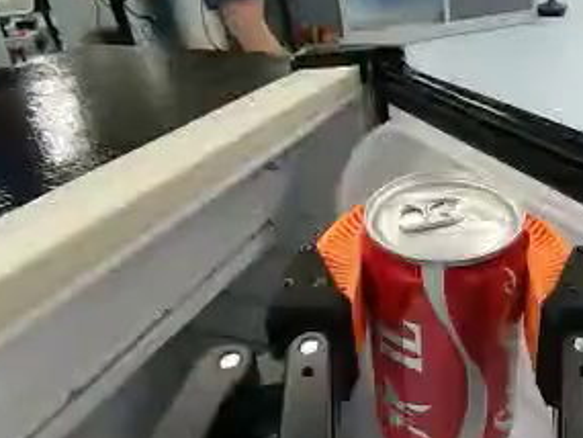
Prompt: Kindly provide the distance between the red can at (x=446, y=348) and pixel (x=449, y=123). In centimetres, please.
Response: Somewhere around 22.6 centimetres.

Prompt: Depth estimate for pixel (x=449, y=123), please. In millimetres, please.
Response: Maybe 349 millimetres.

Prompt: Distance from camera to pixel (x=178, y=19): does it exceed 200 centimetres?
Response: Yep

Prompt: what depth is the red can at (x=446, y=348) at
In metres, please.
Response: I'd estimate 0.165 metres.

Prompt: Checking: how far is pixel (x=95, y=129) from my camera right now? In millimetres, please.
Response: It's roughly 396 millimetres from the lens.

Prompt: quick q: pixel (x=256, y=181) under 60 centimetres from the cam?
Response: Yep

